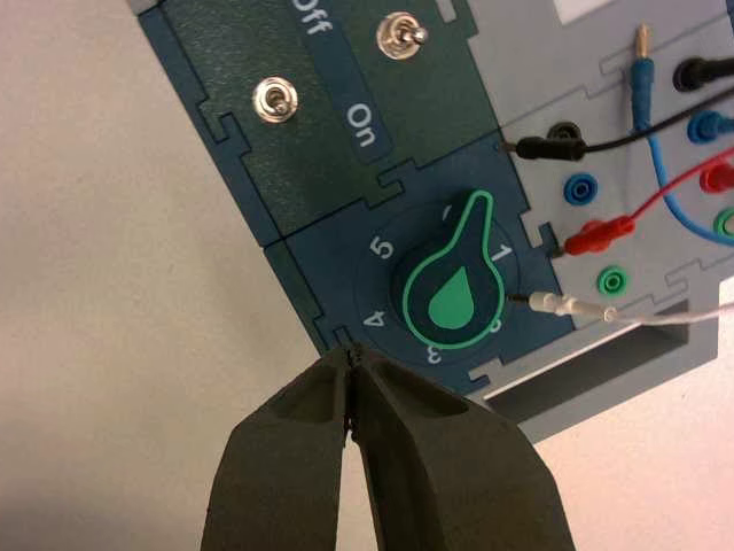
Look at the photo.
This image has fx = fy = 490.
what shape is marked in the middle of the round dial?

a green teardrop

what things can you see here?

a task board with a dial, two toggle switches, coloured sockets and cables with plugs, plus the dark gripper fingers.

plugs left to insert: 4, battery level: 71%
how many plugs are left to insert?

4 plugs

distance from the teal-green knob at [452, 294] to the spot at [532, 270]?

about 48 mm

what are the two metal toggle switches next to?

they're on either side of the strip labelled off and on.

